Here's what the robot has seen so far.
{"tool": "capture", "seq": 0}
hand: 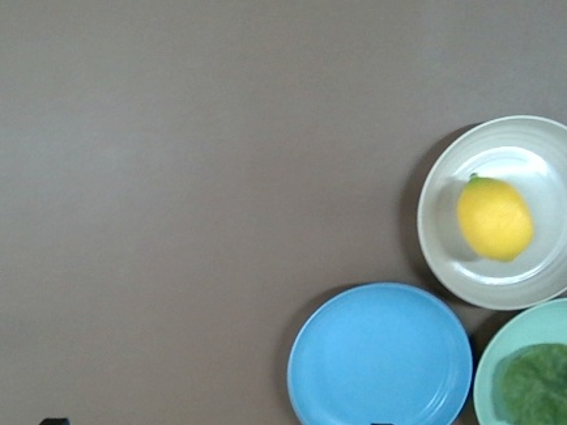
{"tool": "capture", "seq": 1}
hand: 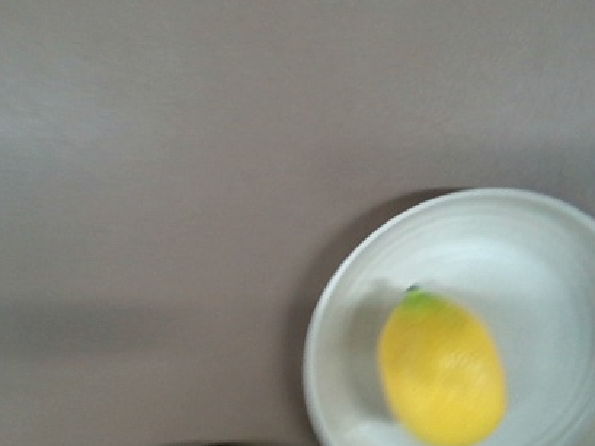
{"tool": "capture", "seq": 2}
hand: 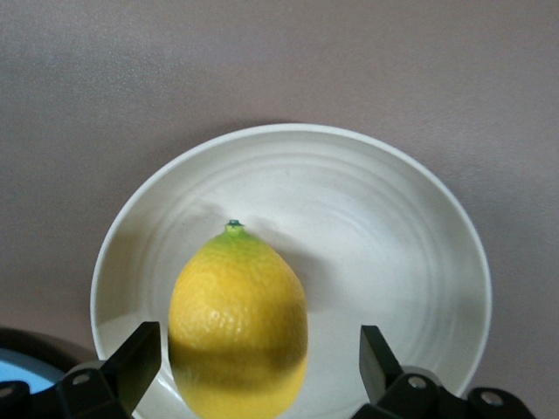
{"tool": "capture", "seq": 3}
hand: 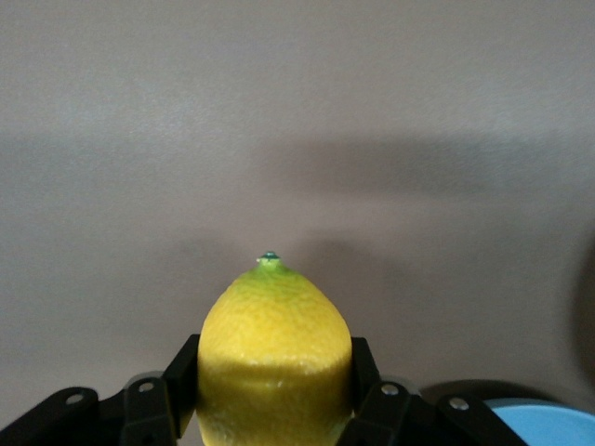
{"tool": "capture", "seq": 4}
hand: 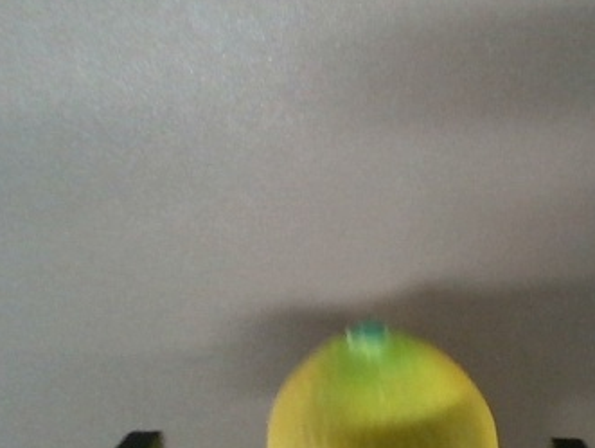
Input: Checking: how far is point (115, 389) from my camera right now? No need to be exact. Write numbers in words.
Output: Two hundred thirty-seven millimetres
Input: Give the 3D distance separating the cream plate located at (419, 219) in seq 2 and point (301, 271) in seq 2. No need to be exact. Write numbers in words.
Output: Sixty-five millimetres
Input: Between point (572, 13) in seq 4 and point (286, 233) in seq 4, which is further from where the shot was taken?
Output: Point (286, 233) in seq 4
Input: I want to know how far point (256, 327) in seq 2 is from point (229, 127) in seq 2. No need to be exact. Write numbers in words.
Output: Ninety-six millimetres
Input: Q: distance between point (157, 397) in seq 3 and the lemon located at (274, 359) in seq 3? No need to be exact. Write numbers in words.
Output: Thirty-seven millimetres
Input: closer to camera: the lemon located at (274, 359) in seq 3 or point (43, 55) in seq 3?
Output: The lemon located at (274, 359) in seq 3
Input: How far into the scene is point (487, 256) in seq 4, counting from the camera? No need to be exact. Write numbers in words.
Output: Two hundred two millimetres
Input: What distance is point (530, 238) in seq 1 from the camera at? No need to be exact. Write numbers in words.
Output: Three hundred twenty millimetres
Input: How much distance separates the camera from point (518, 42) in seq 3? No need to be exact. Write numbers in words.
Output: One hundred eighty-six millimetres
